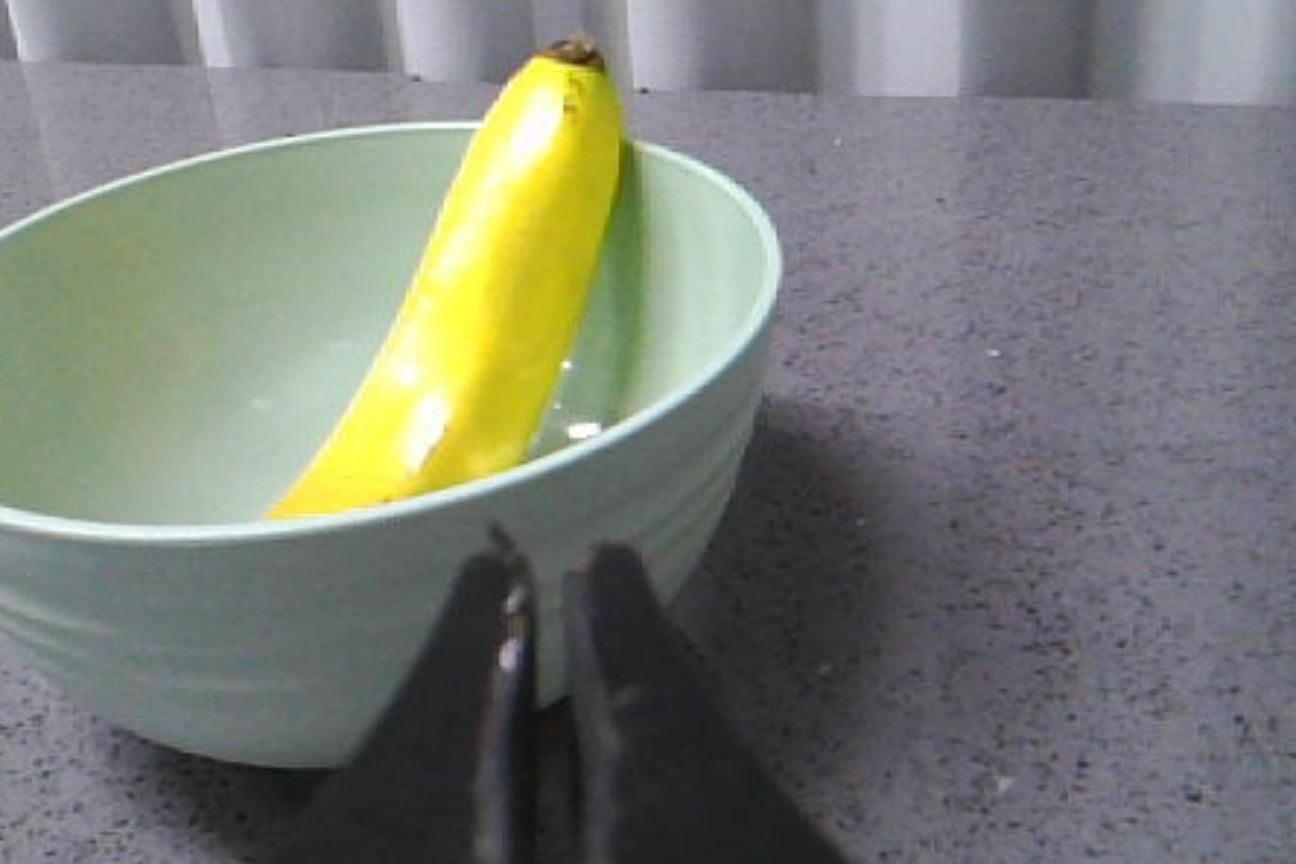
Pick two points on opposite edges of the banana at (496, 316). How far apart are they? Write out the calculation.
Actual size: about 4.2 cm
Opposite edges: (415, 272), (563, 353)
Size in pixels = sqrt((563 - 415)^2 + (353 - 272)^2) = 169 px
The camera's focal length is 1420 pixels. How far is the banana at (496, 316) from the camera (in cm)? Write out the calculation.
Depth = focal length * actual size / size in pixels = 1420 * 4.2 / 169 = 35.3 cm
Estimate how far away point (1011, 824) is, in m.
0.276
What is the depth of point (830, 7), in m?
0.689
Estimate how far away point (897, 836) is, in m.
0.277
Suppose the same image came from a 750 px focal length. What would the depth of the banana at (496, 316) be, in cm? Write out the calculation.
Depth = focal length * actual size / size in pixels = 750 * 4.2 / 169 = 18.6 cm
